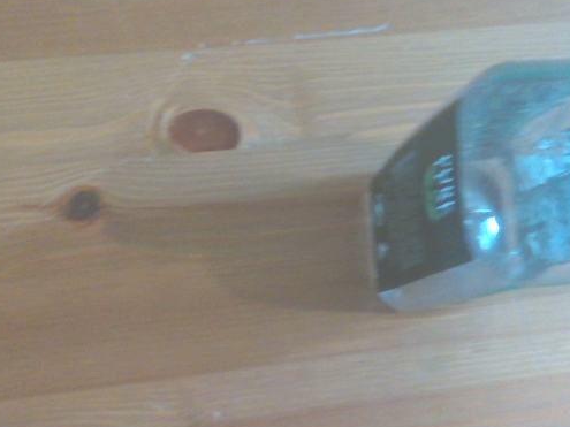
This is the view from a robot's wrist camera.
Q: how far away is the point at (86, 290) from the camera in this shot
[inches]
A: 10.9 inches
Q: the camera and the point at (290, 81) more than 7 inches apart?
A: Yes
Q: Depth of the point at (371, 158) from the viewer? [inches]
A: 12.0 inches
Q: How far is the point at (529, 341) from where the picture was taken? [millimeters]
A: 296 millimeters
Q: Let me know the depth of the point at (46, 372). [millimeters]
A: 270 millimeters
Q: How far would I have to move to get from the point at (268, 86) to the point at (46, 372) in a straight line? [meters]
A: 0.149 meters
